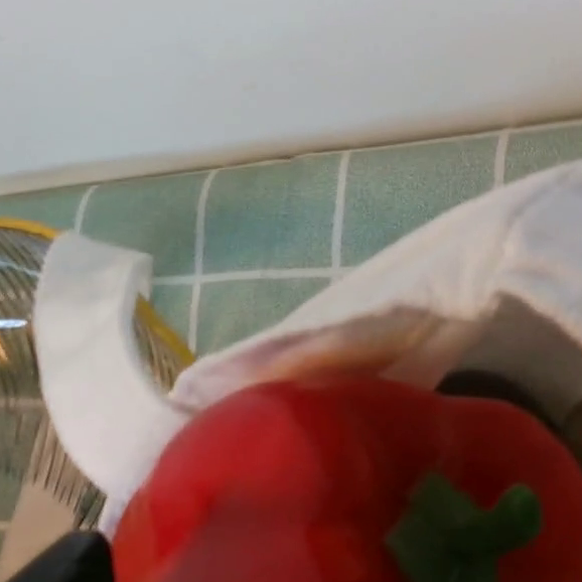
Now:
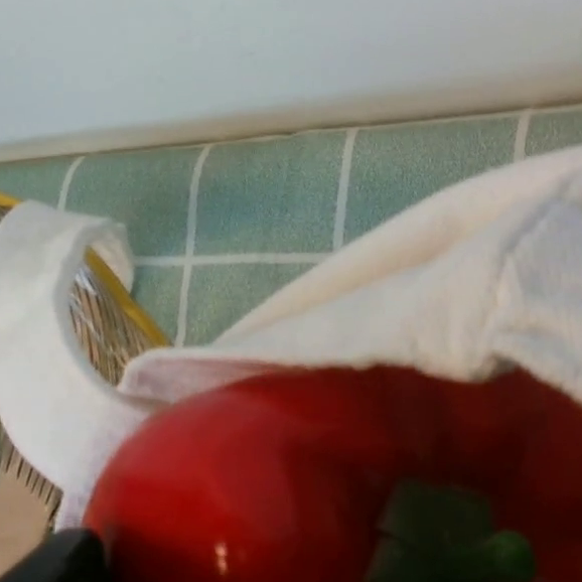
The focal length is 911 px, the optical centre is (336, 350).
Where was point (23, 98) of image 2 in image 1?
[40, 132]
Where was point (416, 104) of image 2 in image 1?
[404, 127]
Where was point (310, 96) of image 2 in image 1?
[306, 122]
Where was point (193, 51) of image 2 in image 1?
[198, 85]
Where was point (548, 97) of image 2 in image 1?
[525, 117]
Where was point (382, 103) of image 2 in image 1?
[373, 127]
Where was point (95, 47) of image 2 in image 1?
[107, 83]
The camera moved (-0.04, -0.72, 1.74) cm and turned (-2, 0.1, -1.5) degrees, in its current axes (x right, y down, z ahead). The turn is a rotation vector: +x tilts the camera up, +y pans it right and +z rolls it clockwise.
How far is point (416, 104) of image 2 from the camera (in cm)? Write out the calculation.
In image 1: (404, 127)
Lens distortion: small
With the camera's turn undone = (404, 127) rotated by (2, -0.1, 1.5) degrees = (409, 95)
Parallax in y = 95 - 104 = -9 px, too small to triangulate
Depth by eye ≈ 23.9 cm
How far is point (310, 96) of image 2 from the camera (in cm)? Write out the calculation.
In image 1: (306, 122)
Lens distortion: small
With the camera's turn undone = (306, 122) rotated by (2, -0.1, 1.5) degrees = (311, 87)
Parallax in y = 87 - 96 = -9 px, too small to triangulate
Depth by eye ≈ 24.3 cm
